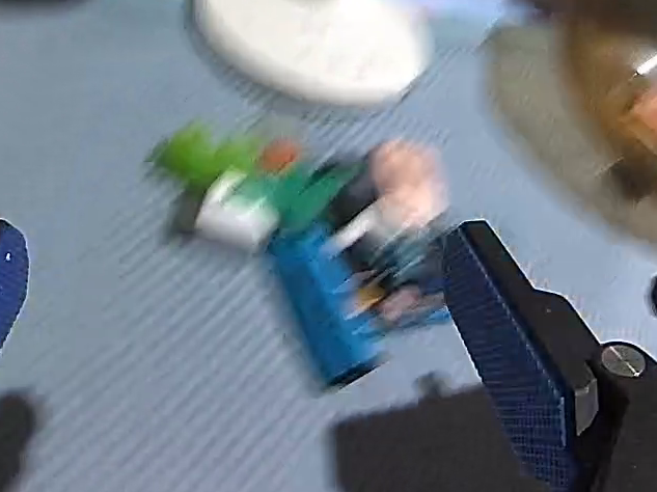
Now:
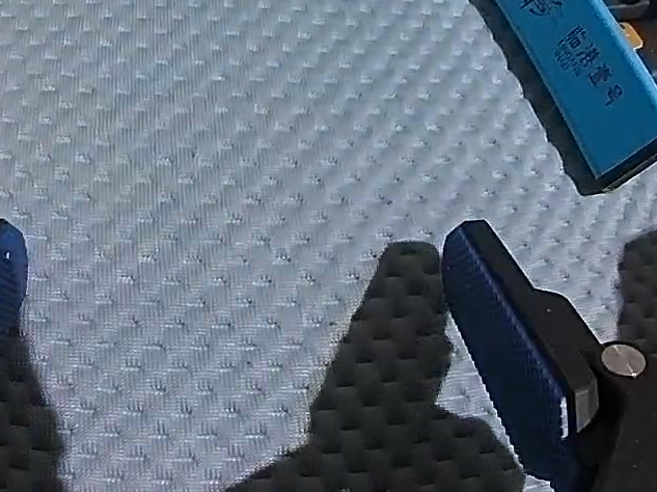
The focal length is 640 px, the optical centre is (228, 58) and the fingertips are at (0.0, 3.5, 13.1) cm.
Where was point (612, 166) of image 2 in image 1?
[331, 377]
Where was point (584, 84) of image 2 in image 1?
[323, 330]
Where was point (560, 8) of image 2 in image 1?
[315, 283]
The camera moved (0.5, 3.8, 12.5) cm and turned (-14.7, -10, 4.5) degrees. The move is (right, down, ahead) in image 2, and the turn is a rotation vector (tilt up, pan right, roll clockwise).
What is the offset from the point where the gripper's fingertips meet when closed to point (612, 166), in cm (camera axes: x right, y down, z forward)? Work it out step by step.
In image 1: (331, 377)
Lens distortion: too large to triangulate
Depth ≈ 12.6 cm
Right of the camera ≈ 8.8 cm
Down from the camera ≈ 2.5 cm
Offset = (right, down, depth) − fingertips = (8.8, 2.5, 12.6) − (0.0, 3.5, 13.1) = (8.8, -1.0, -0.5) cm
Between the fingers? no
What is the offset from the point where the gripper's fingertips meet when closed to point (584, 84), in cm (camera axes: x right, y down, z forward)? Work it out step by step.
In image 1: (323, 330)
Lens distortion: too large to triangulate
Depth ≈ 13.5 cm
Right of the camera ≈ 8.5 cm
Down from the camera ≈ 0.6 cm
Offset = (right, down, depth) − fingertips = (8.5, 0.6, 13.5) − (0.0, 3.5, 13.1) = (8.5, -2.9, 0.4) cm
Between the fingers? no
